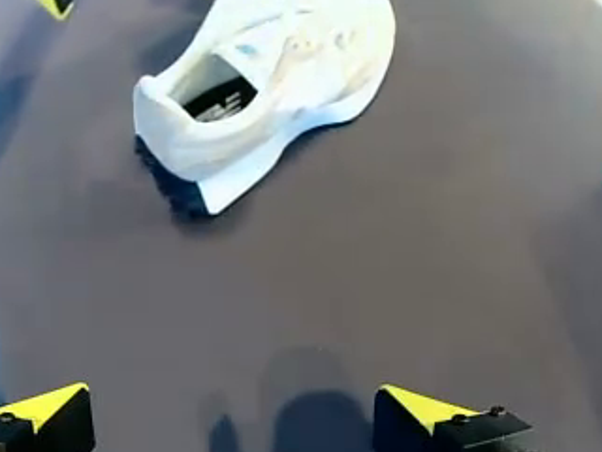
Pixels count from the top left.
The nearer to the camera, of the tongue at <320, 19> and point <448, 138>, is the tongue at <320, 19>.
